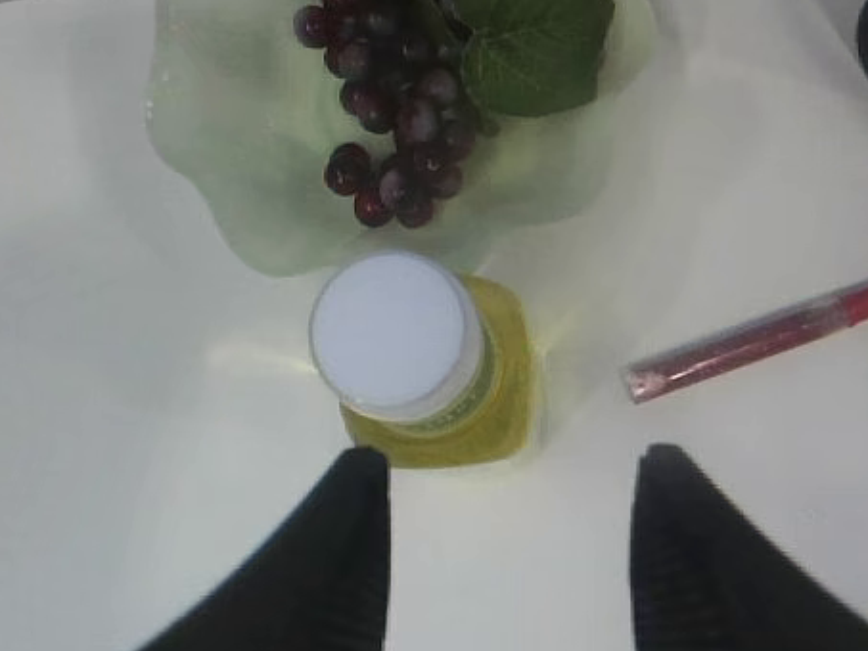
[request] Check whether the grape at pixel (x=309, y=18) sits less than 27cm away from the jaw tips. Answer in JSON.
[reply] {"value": false}
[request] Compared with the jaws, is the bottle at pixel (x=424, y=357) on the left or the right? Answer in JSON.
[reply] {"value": "left"}
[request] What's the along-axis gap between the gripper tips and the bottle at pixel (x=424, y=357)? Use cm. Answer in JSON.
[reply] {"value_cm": 9.6}
